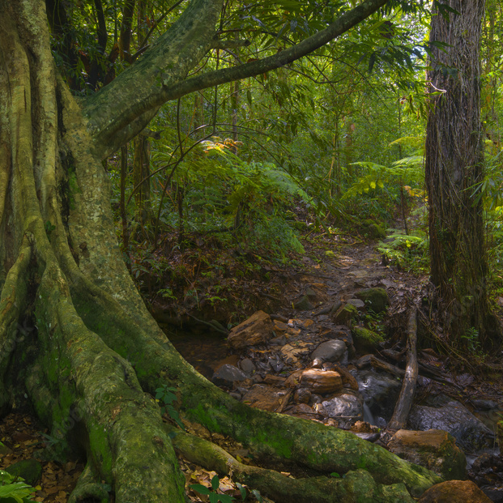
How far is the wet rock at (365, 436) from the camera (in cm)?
411.7
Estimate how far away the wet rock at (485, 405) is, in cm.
527.9
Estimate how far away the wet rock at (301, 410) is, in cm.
456.6
